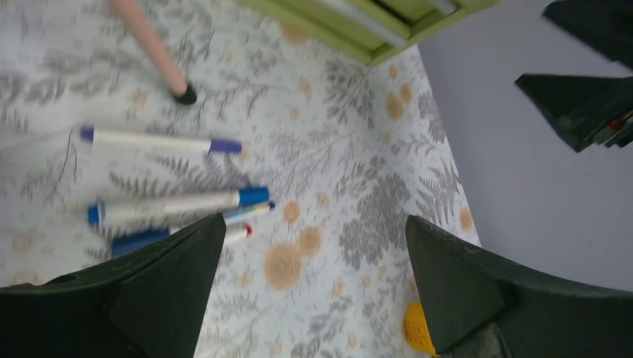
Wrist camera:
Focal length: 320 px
* **the point at (265, 236) z-depth:** 32 centimeters
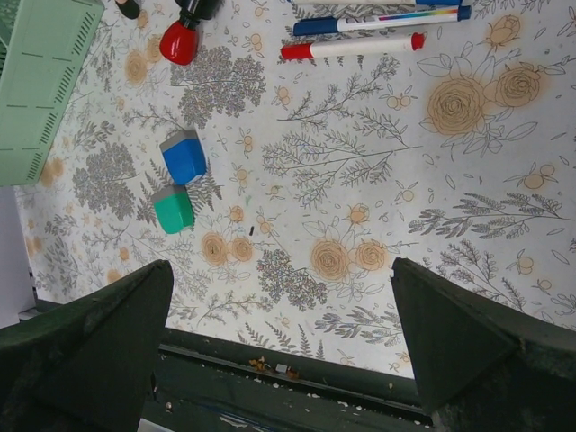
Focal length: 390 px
* **the point at (426, 296) z-depth:** 12 centimeters
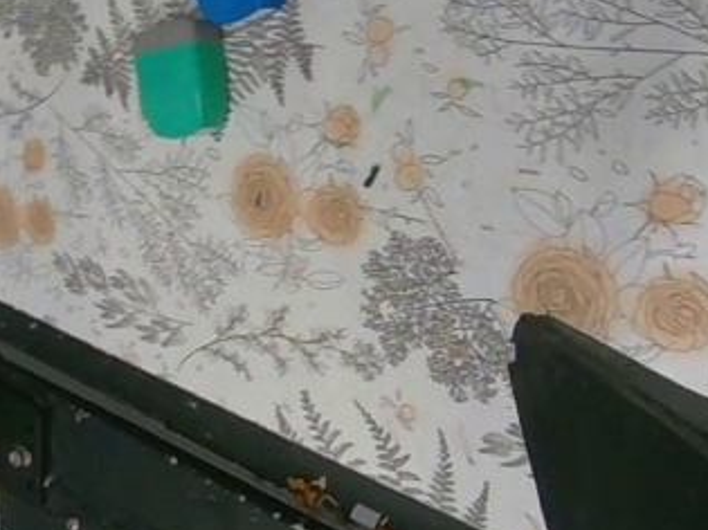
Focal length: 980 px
* **the point at (192, 77) z-depth:** 43 centimeters
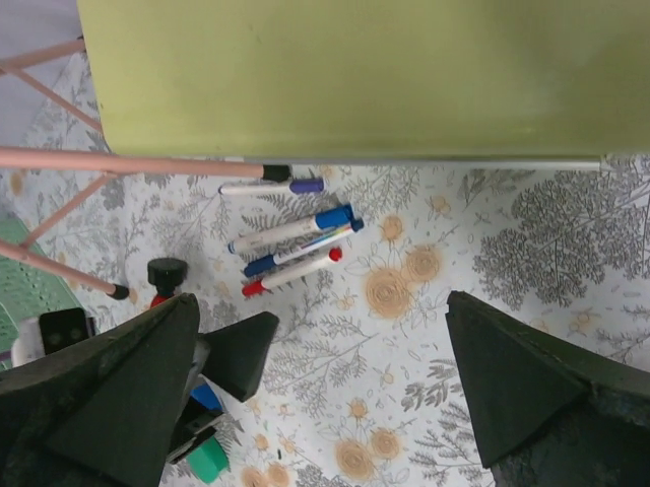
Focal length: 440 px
* **the point at (537, 76) z-depth:** 14 centimeters
